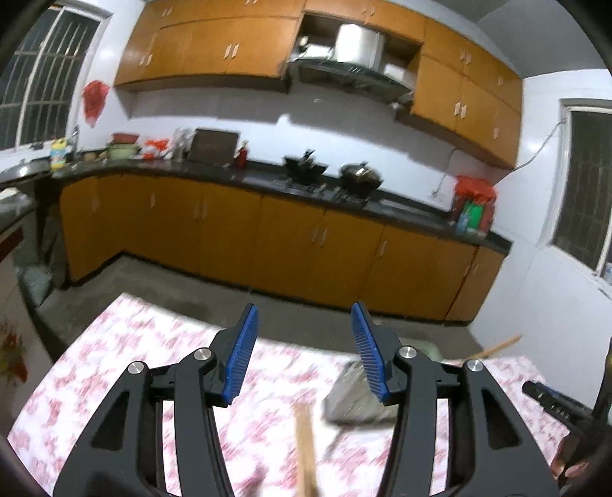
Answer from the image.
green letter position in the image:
No green letter visible.
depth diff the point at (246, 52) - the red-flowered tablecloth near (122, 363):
0.91 metres.
